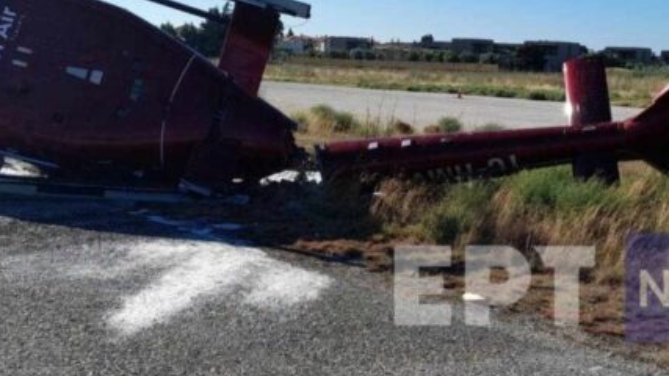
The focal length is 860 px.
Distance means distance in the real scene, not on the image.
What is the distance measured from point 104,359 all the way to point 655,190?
5658 millimetres

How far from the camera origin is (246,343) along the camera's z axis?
4.78 m

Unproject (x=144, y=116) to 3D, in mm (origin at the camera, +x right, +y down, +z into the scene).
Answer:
(-1809, -684, 8212)

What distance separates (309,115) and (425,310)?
534 inches

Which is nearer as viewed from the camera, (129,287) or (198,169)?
(129,287)

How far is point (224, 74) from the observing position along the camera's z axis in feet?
27.6

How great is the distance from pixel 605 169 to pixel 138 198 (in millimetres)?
4610

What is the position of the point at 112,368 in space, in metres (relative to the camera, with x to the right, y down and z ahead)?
(-1.11, 0.90, 4.37)

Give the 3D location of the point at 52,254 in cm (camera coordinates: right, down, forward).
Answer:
(-214, 50, 663)

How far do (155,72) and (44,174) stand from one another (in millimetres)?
1793

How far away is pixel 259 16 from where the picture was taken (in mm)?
8980

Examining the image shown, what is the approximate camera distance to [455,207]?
24.6 ft

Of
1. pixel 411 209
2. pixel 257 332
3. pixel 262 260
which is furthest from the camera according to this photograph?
pixel 411 209

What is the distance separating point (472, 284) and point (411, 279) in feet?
1.42

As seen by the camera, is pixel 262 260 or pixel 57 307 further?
pixel 262 260

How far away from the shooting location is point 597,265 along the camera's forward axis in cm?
649

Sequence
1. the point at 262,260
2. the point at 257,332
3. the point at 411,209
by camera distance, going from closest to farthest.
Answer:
the point at 257,332
the point at 262,260
the point at 411,209

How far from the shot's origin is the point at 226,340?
15.8ft

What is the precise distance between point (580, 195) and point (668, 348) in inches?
121

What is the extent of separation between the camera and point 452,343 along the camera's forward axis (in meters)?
4.87

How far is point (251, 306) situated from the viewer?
546 cm

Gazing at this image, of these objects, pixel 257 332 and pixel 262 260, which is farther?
pixel 262 260

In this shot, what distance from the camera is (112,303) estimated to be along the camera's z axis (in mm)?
5435
